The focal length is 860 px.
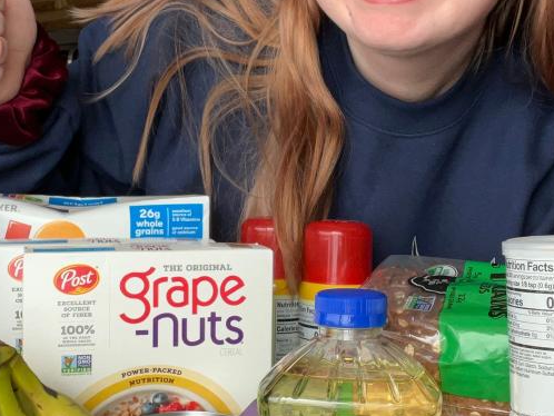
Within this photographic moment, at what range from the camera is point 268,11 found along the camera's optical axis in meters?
1.18

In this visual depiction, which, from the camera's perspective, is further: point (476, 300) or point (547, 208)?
point (547, 208)

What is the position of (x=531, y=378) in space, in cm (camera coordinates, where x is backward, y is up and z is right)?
(-51, -10, 15)

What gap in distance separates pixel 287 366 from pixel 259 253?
10 centimetres

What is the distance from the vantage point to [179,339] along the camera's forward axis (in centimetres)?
69

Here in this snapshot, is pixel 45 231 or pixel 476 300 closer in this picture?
pixel 476 300

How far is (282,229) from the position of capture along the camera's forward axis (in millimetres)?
869

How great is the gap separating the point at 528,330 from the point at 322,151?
59 centimetres

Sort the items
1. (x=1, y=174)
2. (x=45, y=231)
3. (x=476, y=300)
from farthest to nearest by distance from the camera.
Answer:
(x=1, y=174), (x=45, y=231), (x=476, y=300)

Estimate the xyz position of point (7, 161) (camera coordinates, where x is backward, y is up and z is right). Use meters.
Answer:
(-1.03, 0.05, -0.32)

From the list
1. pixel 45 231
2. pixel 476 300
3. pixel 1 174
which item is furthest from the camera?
pixel 1 174

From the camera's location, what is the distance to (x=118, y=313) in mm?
684

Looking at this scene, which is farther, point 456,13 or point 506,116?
point 506,116

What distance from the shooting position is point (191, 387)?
69cm

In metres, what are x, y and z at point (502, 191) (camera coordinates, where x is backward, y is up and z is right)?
(-1.10, 0.02, 0.29)

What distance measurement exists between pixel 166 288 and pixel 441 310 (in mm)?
215

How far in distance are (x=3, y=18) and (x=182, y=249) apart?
1.16 feet

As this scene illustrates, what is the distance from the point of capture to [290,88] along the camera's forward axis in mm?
1083

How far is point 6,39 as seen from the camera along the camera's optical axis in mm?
918

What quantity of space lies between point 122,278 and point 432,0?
462mm

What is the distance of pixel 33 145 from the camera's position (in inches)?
41.2

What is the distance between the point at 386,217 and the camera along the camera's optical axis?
1.10 metres

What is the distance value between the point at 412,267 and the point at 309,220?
1.00ft
